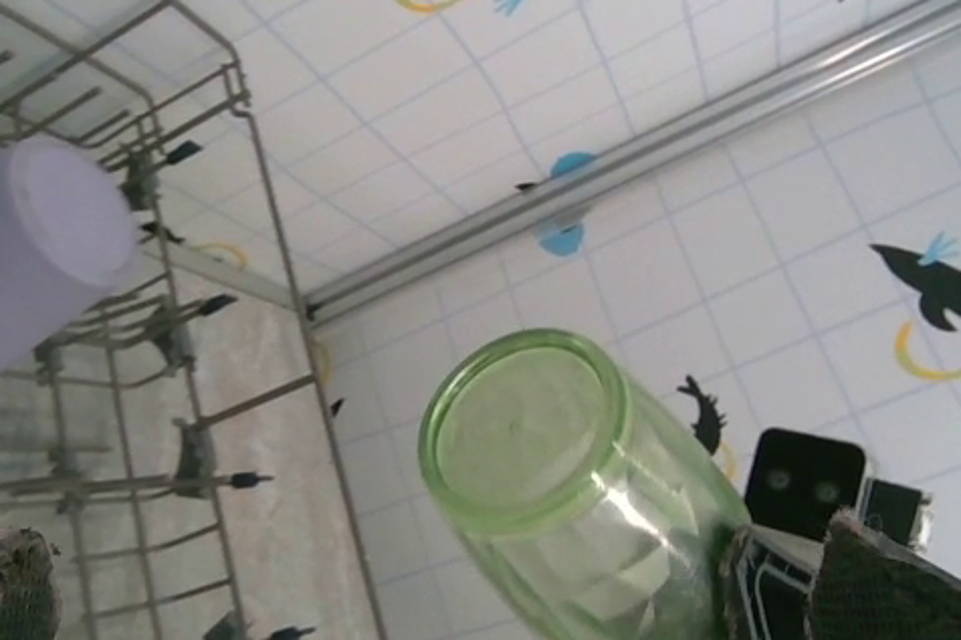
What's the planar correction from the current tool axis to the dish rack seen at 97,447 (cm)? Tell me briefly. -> Move 20.3 cm left and 23.0 cm down.
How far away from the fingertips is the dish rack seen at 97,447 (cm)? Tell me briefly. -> It measures 44.0 cm.
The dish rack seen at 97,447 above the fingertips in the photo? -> Yes.
